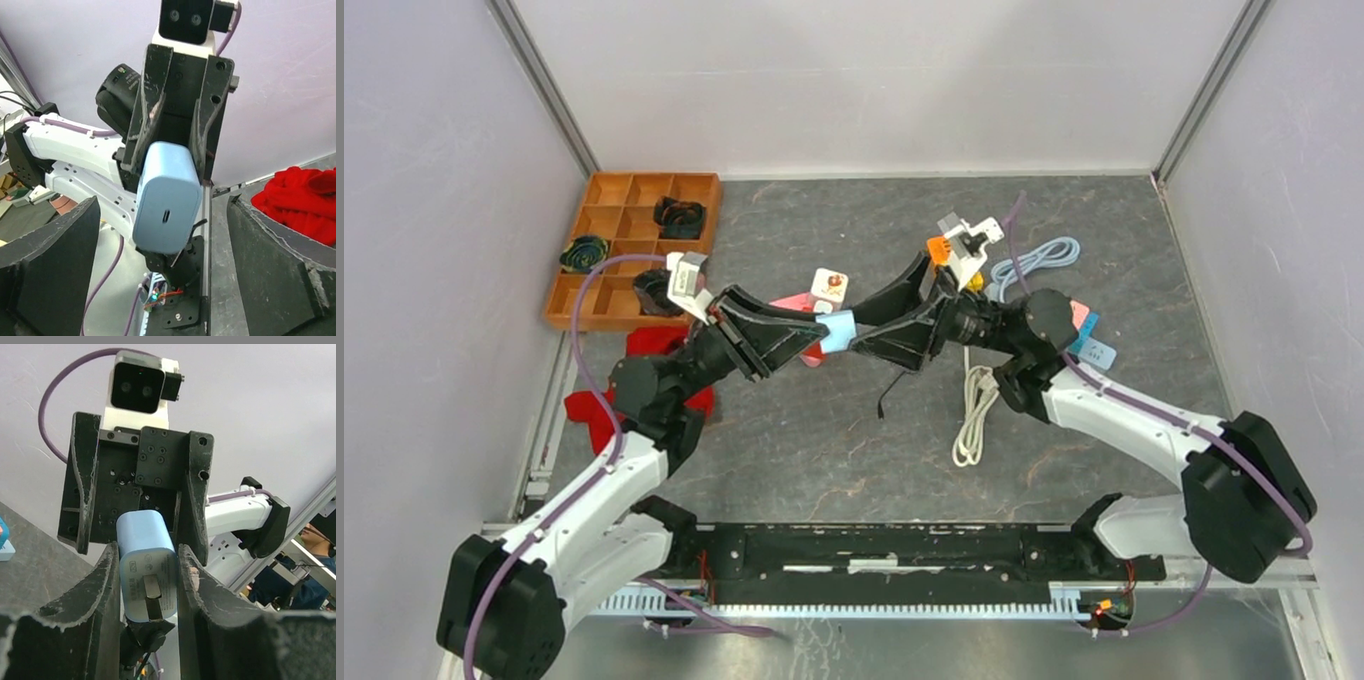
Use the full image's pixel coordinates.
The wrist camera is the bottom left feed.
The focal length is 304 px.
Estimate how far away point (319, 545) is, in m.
1.03
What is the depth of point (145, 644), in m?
0.54
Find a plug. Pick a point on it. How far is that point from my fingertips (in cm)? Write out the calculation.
Where the fingertips would meet: at (150, 550), depth ≈ 14.9 cm
Plug: at (146, 571), depth ≈ 13.7 cm
Forward = object depth − fingertip depth = 13.7 − 14.9 = -1.2 cm
Right of the fingertips ≈ -0.2 cm
Down from the fingertips ≈ 0.8 cm
Distance = √(forward² + right² + down²) = √((-1.2)² + (-0.2)² + 0.8²) = 1.5 cm
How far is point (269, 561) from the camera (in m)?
0.87
